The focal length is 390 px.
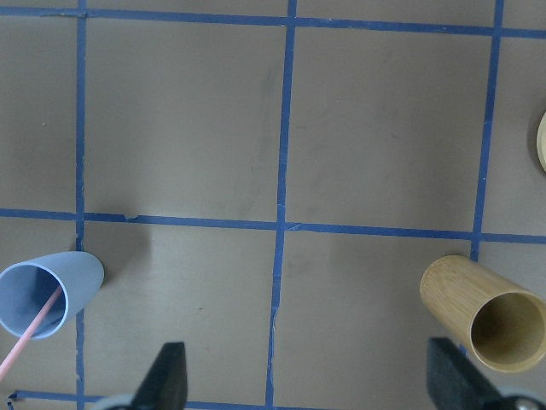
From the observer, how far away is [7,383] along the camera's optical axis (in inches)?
20.15

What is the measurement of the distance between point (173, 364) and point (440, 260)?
0.42 meters

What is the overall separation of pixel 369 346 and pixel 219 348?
0.622 ft

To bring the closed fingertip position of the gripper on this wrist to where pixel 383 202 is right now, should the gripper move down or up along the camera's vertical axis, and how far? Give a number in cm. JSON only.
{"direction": "up", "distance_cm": 6.0}

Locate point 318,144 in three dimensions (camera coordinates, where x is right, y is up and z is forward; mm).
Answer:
(48, 68, 469)

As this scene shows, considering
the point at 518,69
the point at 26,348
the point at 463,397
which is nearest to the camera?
the point at 463,397

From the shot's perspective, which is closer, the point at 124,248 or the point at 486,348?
the point at 486,348

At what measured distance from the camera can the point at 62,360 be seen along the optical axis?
507 mm

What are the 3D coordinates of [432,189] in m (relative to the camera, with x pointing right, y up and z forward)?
(0.186, 0.016, 0.474)

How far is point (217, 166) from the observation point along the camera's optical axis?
474 millimetres

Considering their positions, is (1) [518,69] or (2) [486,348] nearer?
(2) [486,348]

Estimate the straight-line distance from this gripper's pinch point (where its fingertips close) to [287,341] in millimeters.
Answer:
357

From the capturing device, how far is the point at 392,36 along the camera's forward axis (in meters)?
0.45

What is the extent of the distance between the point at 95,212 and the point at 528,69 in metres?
0.54

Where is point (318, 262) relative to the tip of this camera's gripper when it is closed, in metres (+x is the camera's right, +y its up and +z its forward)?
(0.039, -0.014, 0.326)

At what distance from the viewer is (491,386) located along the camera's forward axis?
11.4 cm

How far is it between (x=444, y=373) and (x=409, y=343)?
39.8 centimetres

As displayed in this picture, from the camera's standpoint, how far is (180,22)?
0.46m

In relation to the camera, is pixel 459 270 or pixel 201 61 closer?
pixel 459 270

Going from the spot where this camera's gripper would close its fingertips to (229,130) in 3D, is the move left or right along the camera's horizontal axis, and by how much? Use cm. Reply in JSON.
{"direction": "left", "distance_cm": 6.9}

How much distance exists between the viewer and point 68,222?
486mm

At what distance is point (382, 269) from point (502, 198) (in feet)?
0.55

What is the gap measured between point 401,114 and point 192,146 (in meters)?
0.25

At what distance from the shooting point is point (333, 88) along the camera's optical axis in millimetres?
461

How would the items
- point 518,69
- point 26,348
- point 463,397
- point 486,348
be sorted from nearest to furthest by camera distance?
point 463,397
point 486,348
point 518,69
point 26,348

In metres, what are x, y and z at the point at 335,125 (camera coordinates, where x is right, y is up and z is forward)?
(0.068, 0.090, 0.466)

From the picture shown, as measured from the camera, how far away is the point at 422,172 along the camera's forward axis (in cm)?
47.1
